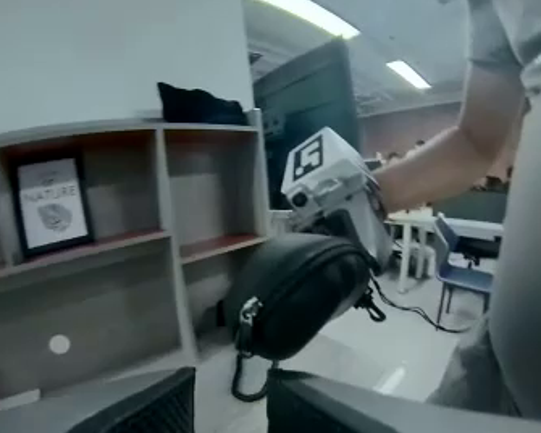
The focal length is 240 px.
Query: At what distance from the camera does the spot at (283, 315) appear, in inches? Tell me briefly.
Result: The camera is separated from the spot at (283, 315) by 4.3 in.
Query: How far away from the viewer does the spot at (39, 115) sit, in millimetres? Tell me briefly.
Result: Looking through the camera, the spot at (39, 115) is about 374 mm away.
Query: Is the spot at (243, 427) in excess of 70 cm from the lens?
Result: no
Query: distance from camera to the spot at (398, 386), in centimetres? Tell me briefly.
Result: From where the picture was taken, the spot at (398, 386) is about 121.0 cm away.
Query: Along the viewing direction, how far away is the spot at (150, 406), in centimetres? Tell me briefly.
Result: The depth of the spot at (150, 406) is 6.7 cm.
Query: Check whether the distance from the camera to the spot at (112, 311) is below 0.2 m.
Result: no
